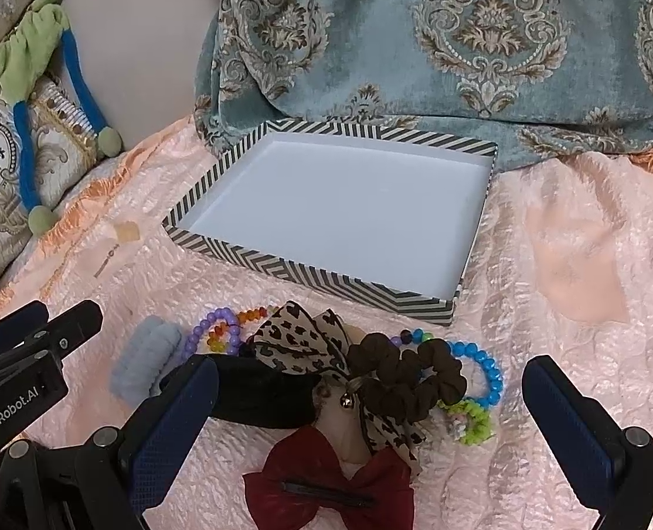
Prompt: How far off is the surface at 329,211 from whoever took this picture? In centimetres, please. A rough figure will do. Leave out the unit.
Response: 39

Prompt: As seen in the photo, which lies farther from the camera: the surface at 102,301 or the surface at 138,148?
Response: surface at 138,148

Prompt: So how far away from us is the surface at 578,126 in this picture? In centimetres, please. A rough figure will do. Leave out the unit.
Response: 37

Prompt: does the camera sit more than 23cm from the surface at 78,284
Reply YES or NO.
Response: YES

Prompt: Let me know the depth of the surface at 285,439. In centimetres, please. A rough figure will do. Leave out the unit.
Response: 21

